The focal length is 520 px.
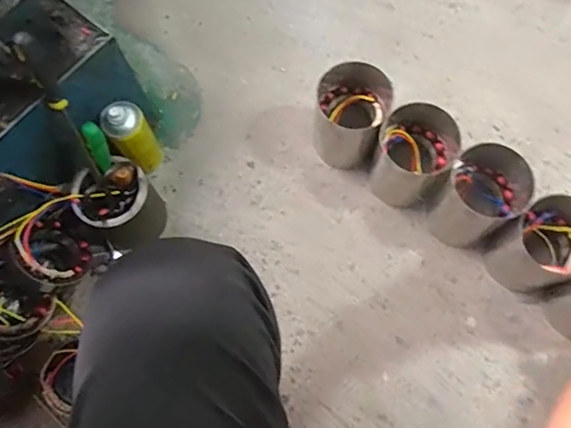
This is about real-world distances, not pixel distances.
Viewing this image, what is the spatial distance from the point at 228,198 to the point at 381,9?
49.3 centimetres

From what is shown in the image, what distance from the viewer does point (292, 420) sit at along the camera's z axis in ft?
2.669

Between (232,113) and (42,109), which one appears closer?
(42,109)

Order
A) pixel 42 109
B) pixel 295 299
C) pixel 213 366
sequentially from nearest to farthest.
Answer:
pixel 213 366
pixel 42 109
pixel 295 299

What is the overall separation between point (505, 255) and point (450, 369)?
0.205 m

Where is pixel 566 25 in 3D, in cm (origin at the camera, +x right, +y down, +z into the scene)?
(58.2, -39.2, 107.7)

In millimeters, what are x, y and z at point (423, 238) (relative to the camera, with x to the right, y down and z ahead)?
(239, 43, 899)

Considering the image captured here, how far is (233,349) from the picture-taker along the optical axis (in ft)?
1.209

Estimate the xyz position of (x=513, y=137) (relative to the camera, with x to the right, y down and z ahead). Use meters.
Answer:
(0.413, -0.139, 0.941)

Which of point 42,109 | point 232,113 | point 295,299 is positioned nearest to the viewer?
point 42,109

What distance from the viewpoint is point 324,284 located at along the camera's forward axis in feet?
2.903

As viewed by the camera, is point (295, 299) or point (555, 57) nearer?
point (295, 299)

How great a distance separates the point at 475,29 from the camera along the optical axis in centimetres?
101.0

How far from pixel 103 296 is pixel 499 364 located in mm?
688

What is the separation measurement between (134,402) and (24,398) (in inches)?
21.86

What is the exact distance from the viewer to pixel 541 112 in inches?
38.52

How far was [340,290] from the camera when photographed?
0.880 m

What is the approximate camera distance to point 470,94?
0.979m

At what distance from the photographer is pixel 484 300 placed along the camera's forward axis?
34.20 inches

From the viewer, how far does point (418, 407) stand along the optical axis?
82.0 centimetres

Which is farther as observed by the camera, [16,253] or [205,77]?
[205,77]

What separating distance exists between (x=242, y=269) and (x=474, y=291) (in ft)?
1.912

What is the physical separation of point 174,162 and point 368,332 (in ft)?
1.482
